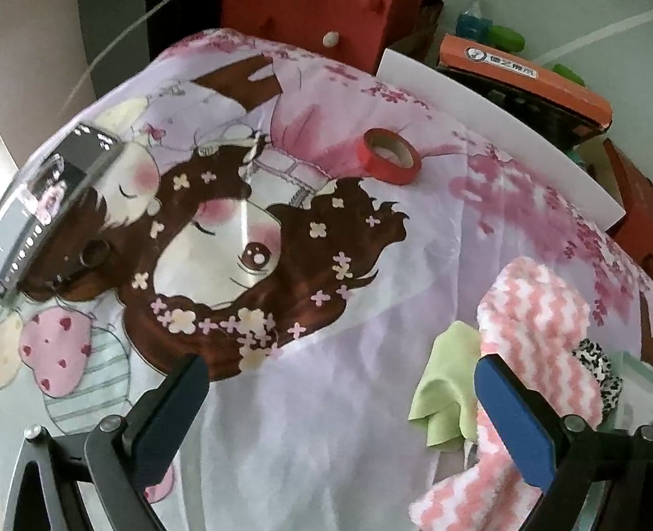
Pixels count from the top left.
Pick the farther one: the red tape roll at (390, 154) or the zigzag cloth at (537, 324).
1) the zigzag cloth 2) the red tape roll
2

please estimate depth for the bare sheet at (316, 427)
1) 8.6cm 2) 15.3cm 3) 4.8cm 4) 2.7cm
2

Find which of point (370, 104) and point (192, 243) lies farther from the camera.
1) point (370, 104) 2) point (192, 243)
1

camera to point (84, 199) distance pls
1) 18.3cm 2) 35.9cm 3) 70.2cm 4) 9.3cm
1

How far back from the lens is the green cloth at (444, 391)?
1) 25.7cm 2) 15.3cm
2

Could you check if point (404, 176) is closer to the camera than 20cm?
1) No 2) Yes
1

Give me the depth of point (488, 289).
1) 21.8cm 2) 12.1cm 3) 39.2cm
1

